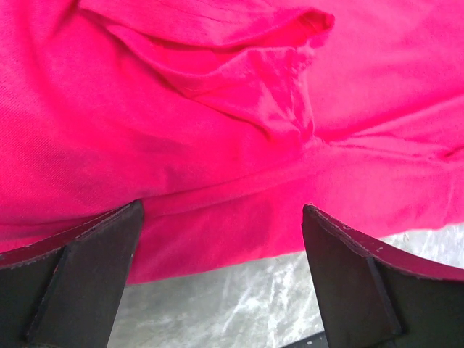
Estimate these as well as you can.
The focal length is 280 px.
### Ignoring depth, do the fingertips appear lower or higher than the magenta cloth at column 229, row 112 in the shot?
lower

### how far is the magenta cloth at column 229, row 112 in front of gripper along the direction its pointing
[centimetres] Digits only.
4.3

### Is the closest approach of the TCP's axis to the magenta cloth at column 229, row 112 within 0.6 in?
no

